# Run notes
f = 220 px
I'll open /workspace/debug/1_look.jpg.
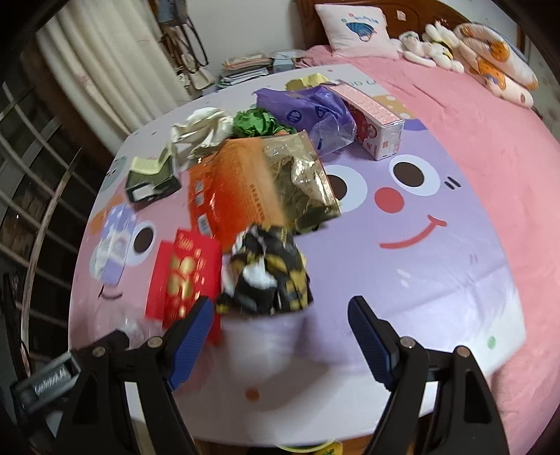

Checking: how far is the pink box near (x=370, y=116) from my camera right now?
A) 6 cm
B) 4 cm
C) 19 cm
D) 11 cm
C) 19 cm

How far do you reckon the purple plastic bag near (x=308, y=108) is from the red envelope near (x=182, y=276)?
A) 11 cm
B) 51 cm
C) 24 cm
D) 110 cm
C) 24 cm

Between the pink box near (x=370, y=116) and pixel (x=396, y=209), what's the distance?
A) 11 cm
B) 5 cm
A) 11 cm

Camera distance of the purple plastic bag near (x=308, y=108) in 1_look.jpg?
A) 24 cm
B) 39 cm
A) 24 cm

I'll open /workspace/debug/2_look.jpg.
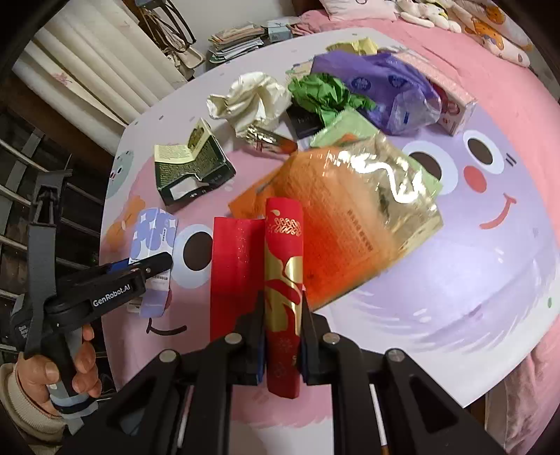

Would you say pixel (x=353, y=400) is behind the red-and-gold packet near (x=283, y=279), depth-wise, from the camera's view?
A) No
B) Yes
A) No

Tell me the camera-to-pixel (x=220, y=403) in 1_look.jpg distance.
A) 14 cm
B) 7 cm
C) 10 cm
A) 14 cm

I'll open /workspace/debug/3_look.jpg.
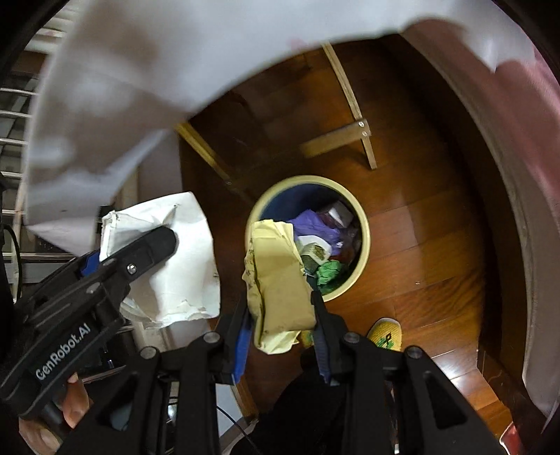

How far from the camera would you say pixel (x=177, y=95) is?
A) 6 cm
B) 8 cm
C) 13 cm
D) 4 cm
C) 13 cm

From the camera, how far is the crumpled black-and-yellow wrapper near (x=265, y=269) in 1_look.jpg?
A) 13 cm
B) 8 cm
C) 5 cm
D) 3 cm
A) 13 cm

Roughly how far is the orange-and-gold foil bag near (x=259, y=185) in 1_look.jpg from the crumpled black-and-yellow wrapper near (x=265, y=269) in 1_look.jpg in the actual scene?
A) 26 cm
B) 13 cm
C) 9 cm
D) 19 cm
C) 9 cm

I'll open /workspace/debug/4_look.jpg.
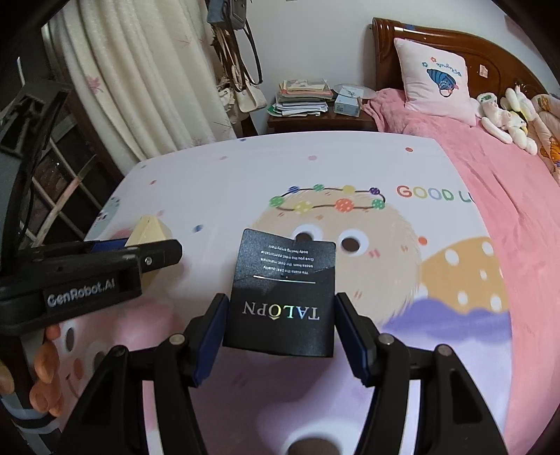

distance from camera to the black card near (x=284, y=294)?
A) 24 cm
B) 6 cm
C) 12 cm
C) 12 cm

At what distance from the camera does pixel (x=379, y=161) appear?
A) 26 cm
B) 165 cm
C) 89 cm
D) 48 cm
A) 26 cm

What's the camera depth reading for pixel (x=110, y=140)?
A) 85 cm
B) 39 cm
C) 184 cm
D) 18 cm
B) 39 cm

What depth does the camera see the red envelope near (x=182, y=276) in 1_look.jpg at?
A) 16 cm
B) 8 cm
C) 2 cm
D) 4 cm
A) 16 cm

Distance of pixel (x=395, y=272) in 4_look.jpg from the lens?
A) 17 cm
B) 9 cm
A) 17 cm

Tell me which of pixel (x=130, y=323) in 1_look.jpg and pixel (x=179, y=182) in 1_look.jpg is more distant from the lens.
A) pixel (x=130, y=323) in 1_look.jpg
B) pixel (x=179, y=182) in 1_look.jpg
B) pixel (x=179, y=182) in 1_look.jpg

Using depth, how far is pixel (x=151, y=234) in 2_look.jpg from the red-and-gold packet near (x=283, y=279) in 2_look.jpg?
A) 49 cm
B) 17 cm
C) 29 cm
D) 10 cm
B) 17 cm

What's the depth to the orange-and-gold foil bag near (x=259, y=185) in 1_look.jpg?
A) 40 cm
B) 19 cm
B) 19 cm

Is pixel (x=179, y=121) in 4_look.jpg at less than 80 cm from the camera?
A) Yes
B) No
A) Yes

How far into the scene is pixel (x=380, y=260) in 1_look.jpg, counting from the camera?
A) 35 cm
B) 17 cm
B) 17 cm

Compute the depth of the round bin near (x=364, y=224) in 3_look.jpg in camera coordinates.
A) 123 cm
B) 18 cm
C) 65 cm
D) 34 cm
D) 34 cm

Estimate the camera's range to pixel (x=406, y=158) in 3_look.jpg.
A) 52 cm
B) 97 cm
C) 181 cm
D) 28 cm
A) 52 cm

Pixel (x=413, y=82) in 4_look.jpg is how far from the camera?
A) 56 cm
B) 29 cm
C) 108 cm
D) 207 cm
A) 56 cm

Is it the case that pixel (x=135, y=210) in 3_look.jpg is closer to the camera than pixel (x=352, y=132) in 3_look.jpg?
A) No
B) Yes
B) Yes

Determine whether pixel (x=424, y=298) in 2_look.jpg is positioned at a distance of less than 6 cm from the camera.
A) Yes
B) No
B) No

